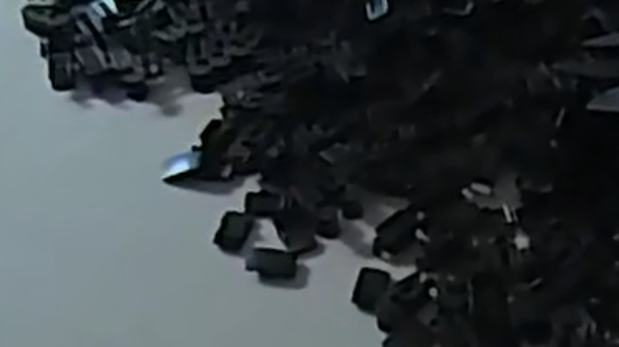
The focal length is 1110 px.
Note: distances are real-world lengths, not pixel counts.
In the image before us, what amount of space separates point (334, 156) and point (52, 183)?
124 mm

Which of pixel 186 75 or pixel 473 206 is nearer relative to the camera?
pixel 473 206

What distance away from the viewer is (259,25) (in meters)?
0.566

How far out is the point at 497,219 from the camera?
18.68 inches

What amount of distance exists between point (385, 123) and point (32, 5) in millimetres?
196

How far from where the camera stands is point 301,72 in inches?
21.06

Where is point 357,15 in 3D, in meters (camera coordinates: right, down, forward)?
(0.025, -0.079, 0.564)

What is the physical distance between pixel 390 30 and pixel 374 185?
0.102 meters

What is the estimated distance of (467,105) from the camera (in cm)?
52.2

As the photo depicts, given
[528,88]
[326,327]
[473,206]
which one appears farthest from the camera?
[528,88]

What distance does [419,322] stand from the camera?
1.417ft

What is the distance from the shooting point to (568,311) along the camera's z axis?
0.431 meters

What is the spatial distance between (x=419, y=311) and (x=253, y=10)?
0.208m

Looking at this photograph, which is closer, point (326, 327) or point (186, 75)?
point (326, 327)

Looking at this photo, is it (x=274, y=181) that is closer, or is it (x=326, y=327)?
(x=326, y=327)

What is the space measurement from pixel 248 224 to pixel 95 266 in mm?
64

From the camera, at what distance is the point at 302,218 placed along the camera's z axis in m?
0.478

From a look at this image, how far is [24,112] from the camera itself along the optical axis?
536 millimetres

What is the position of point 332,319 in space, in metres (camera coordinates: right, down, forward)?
(0.009, 0.058, 0.438)

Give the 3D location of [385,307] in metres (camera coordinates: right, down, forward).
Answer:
(0.030, 0.053, 0.436)

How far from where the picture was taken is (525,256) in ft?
1.480

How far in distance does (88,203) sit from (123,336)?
0.076 metres

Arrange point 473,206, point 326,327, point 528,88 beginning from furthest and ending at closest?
point 528,88 > point 473,206 > point 326,327
